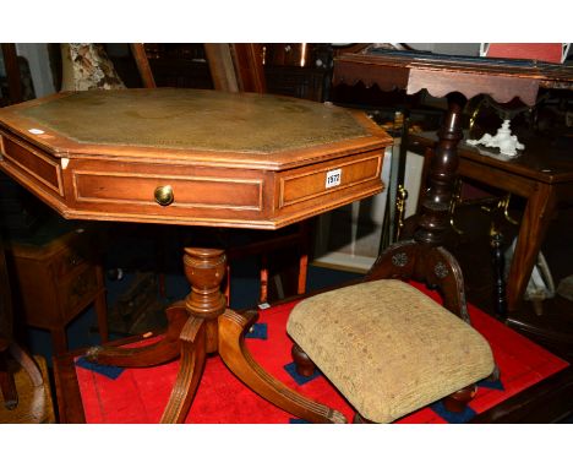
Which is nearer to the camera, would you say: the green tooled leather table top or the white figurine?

The green tooled leather table top.

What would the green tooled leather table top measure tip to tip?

2.1 ft.

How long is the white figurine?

0.5 ft.

